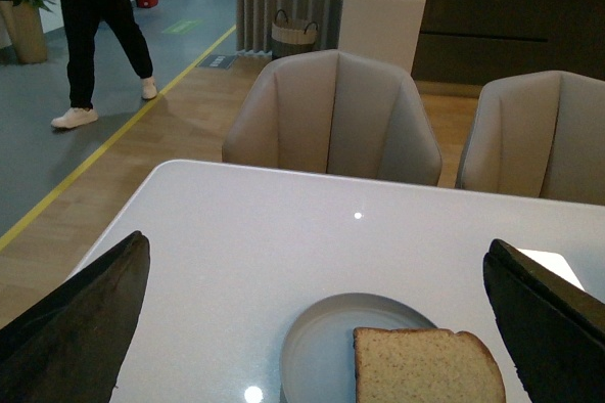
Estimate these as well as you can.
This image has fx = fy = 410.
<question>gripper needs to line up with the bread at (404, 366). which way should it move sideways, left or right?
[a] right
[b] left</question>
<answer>[a]</answer>
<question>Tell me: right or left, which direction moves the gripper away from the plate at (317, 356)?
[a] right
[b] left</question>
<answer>[b]</answer>
